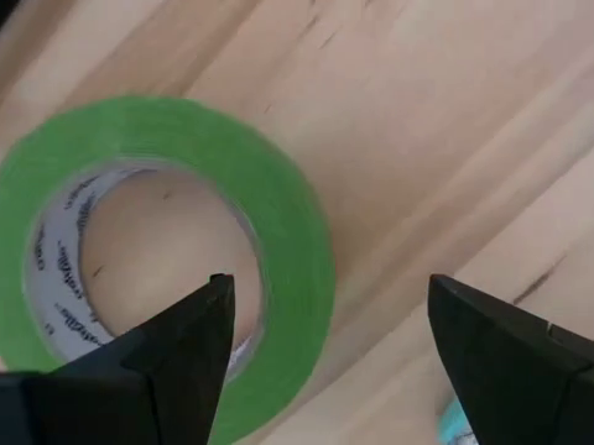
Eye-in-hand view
Input: How far off is pixel (27, 281) from whoever took this picture in millimeters? Roughly is fine. Tell me briefly.
Output: It's 133 millimetres away.
Input: Report the depth value at pixel (396, 372). (in millimeters) Roughly is fine. Tell me briefly.
Output: Roughly 148 millimetres from the viewpoint.
Input: Let me check the distance from pixel (271, 73) to pixel (527, 276). (in millimeters) Roughly is fine. Tell me briefly.
Output: About 114 millimetres apart.
Input: Is pixel (271, 73) further back in the scene than pixel (208, 378)? Return a boolean.
Output: True
